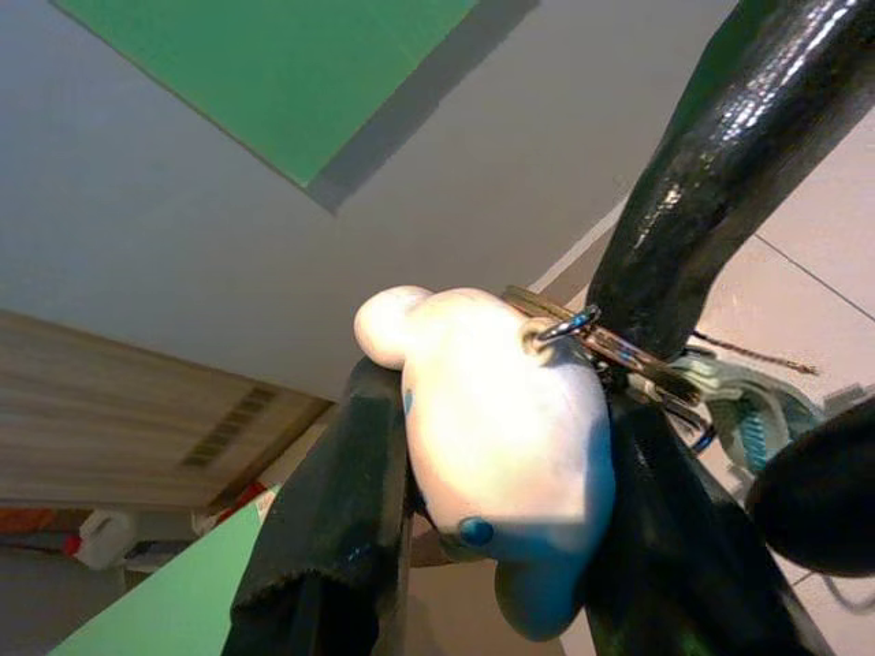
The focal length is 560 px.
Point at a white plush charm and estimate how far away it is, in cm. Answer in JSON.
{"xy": [498, 436], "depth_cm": 6.3}
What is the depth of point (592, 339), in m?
0.072
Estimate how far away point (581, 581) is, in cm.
6.6
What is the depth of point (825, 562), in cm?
6.7
